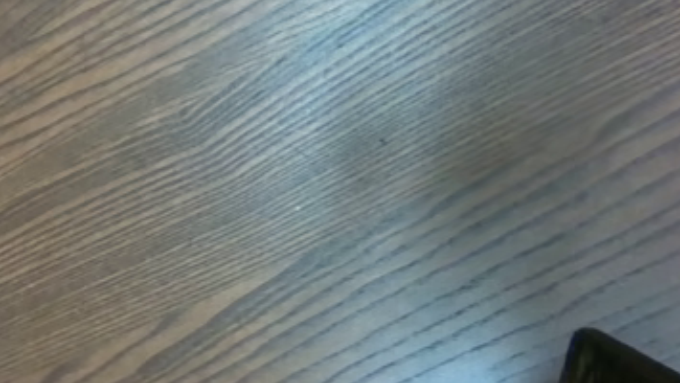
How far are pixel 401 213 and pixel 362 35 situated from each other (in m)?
0.085

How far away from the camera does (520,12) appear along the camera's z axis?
0.900 feet

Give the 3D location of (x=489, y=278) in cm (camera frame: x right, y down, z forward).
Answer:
(6.7, 3.9, 30.0)

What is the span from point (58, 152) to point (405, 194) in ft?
0.593

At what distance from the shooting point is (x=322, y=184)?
30.0cm

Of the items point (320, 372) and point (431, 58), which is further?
point (320, 372)

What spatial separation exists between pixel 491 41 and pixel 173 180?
166mm

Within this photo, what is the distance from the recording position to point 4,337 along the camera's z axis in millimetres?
341

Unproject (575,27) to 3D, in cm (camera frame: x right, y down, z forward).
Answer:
(10.0, -7.0, 27.3)

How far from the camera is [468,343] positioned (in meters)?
0.308

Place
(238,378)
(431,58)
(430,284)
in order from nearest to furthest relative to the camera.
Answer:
(431,58)
(430,284)
(238,378)

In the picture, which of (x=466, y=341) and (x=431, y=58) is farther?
(x=466, y=341)

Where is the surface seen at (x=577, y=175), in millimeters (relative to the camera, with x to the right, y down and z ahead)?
(102, -8, 286)

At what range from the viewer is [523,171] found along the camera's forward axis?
0.946 ft

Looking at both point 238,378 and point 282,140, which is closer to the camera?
point 282,140

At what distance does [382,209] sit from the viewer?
300mm

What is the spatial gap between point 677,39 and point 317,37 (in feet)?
0.494

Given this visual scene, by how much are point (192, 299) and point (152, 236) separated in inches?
1.53

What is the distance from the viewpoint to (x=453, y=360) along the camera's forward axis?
0.310 metres

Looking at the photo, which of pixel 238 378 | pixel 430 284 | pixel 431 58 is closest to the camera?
pixel 431 58

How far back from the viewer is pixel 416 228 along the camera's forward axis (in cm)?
29.9

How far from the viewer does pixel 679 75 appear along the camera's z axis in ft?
0.894

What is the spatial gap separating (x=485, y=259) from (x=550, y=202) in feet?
0.127
